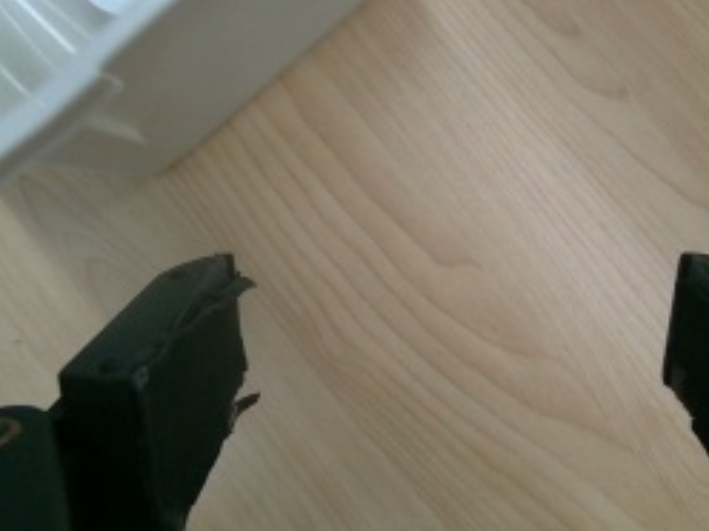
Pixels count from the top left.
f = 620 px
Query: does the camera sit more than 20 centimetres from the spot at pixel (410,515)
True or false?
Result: true
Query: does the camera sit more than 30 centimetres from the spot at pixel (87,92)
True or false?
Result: false
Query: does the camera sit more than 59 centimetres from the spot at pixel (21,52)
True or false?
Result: false
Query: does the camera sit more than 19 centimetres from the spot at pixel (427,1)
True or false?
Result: true
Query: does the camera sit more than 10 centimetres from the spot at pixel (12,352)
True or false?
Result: true
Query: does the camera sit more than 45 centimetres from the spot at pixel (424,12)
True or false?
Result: false
